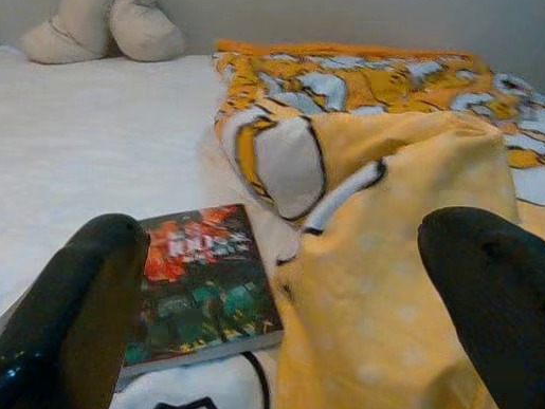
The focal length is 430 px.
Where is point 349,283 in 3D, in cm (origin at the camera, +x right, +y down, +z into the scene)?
(4.8, 5.0, 27.4)

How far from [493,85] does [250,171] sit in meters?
0.71

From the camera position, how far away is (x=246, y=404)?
0.31 meters

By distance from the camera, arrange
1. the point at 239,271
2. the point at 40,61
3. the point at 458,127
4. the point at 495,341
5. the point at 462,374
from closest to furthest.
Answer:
the point at 495,341
the point at 462,374
the point at 458,127
the point at 239,271
the point at 40,61

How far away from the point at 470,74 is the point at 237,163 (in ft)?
2.45

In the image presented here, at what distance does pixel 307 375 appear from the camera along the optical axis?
0.961ft

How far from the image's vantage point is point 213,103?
90.3cm

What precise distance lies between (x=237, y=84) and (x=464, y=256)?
810mm

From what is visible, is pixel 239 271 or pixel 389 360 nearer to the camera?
pixel 389 360

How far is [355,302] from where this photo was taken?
0.27 metres

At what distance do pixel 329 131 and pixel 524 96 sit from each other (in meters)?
0.69

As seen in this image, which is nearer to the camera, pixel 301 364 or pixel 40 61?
pixel 301 364

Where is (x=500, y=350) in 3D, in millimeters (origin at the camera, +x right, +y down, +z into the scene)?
(41, 26, 80)

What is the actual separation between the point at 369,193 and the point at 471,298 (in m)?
0.21

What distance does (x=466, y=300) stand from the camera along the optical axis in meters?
0.09

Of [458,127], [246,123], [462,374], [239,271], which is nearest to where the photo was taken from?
[462,374]

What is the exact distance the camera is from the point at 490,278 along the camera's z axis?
8.0 centimetres

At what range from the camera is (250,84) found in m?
0.86

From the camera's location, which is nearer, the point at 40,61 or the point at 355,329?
the point at 355,329

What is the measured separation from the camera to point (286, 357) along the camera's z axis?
1.023 feet

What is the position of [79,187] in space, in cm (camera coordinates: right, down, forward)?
(-25.8, -2.2, 56.5)

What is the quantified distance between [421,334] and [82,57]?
4.211 ft

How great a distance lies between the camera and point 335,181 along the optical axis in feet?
1.25
